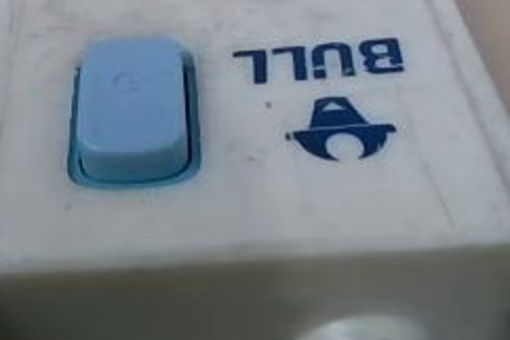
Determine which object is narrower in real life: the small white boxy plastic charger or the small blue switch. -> small blue switch
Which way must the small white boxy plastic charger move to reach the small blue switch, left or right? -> left
